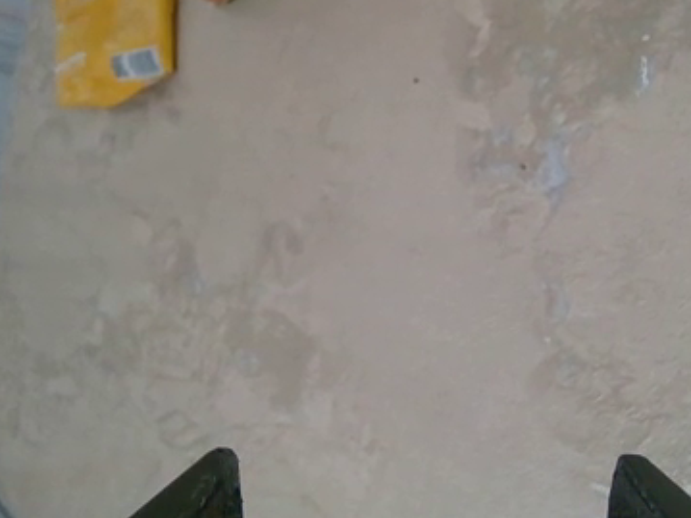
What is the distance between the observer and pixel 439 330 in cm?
28.4

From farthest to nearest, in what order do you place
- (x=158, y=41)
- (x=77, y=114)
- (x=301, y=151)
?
1. (x=77, y=114)
2. (x=158, y=41)
3. (x=301, y=151)

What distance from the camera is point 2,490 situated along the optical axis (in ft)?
1.92

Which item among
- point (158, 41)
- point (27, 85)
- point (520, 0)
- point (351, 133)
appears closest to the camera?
point (520, 0)

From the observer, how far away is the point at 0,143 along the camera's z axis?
71.9 centimetres

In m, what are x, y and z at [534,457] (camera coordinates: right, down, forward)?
(0.063, 0.066, 0.250)

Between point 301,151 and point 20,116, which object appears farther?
point 20,116

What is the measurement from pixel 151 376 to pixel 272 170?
14.9 cm

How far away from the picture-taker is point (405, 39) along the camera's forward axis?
310mm

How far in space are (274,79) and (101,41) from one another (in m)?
0.17

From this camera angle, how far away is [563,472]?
0.24 meters

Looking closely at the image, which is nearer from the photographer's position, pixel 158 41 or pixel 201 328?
pixel 201 328

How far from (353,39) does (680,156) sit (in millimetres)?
165

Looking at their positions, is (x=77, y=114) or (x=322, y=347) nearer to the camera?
(x=322, y=347)

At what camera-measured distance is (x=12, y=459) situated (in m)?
0.58

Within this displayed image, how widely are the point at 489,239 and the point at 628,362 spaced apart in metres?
0.07

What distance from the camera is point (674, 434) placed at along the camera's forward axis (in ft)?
0.70

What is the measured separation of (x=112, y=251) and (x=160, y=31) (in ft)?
0.46

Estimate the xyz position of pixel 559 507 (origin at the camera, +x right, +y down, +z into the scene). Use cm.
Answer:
(6.9, 8.0, 24.1)

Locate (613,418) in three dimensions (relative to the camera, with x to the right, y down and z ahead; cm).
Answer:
(8.3, 5.0, 22.9)

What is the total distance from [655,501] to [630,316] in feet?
0.52

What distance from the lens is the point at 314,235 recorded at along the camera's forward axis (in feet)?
1.13

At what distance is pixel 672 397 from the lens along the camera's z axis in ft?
0.71
